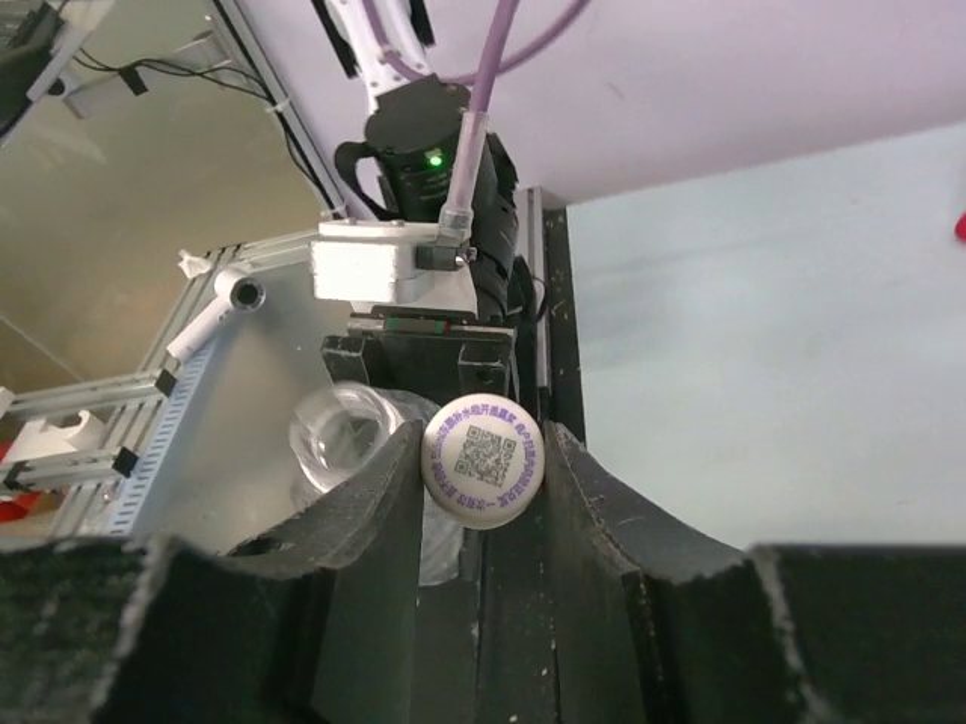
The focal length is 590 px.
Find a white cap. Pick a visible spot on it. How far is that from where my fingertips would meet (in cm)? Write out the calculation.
Where the fingertips would meet: at (484, 432), depth ≈ 14.9 cm
White cap: at (480, 444), depth ≈ 13.4 cm
Ahead = object depth - fingertip depth = 13.4 - 14.9 = -1.5 cm
Right of the fingertips ≈ -0.1 cm
Down from the fingertips ≈ 0.1 cm
Straight-line distance = √(ahead² + right² + down²) = √((-1.5)² + (-0.1)² + 0.1²) = 1.5 cm
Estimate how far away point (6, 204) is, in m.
1.104
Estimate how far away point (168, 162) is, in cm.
92.7
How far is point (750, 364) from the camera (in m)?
0.561
